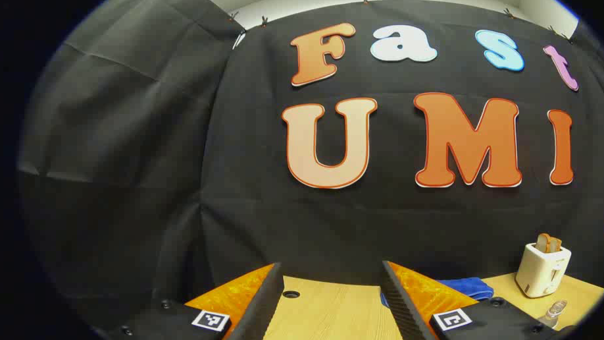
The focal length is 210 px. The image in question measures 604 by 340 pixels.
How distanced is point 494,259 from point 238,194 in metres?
0.934

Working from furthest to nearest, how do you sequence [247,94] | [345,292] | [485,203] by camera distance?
[247,94] → [345,292] → [485,203]

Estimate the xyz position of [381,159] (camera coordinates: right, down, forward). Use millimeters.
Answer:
(232, -35, 582)

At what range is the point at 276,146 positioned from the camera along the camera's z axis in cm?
72.7

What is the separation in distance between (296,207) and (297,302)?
1.151ft

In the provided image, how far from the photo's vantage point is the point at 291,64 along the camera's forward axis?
2.457 ft

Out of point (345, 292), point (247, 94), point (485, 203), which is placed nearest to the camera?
point (485, 203)

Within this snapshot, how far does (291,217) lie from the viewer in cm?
68.8

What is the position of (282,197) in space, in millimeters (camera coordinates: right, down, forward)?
(-66, 104, 701)

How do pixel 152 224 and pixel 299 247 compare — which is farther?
pixel 299 247

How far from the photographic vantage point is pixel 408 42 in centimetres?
56.3

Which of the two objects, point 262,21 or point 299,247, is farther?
point 262,21

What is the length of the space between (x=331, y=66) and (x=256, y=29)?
0.550 m

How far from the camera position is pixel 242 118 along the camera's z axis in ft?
2.506

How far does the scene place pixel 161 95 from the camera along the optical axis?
564 mm

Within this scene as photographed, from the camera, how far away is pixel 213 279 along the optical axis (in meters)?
0.701

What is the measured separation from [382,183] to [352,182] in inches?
3.52

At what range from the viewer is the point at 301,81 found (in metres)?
0.721

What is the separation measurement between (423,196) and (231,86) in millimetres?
854

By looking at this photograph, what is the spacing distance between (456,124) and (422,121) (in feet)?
0.353

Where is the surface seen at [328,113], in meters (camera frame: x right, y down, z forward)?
(0.084, -0.213, 0.664)

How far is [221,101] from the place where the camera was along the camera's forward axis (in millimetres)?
790

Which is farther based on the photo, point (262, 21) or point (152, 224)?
point (262, 21)
